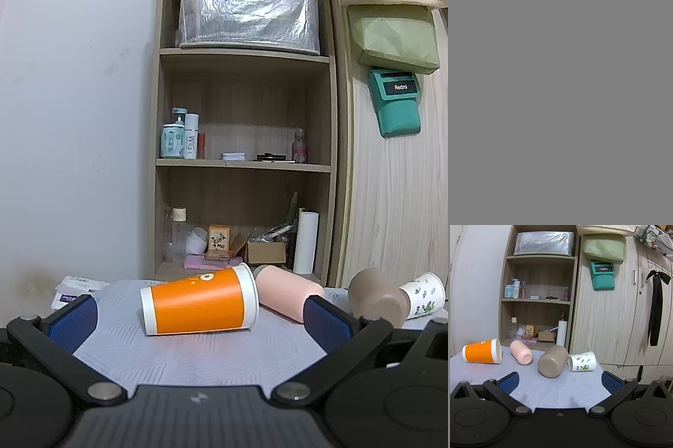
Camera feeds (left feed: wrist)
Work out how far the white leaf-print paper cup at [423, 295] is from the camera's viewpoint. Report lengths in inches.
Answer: 16.4 in
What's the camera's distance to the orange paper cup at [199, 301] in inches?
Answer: 14.4 in
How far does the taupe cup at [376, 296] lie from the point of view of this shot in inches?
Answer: 14.6 in
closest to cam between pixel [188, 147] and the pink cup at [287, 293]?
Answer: the pink cup at [287, 293]
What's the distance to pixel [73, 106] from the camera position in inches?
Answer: 43.4 in
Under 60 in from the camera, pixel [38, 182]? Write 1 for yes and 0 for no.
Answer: 1
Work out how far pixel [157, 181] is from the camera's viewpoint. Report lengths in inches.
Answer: 32.9 in
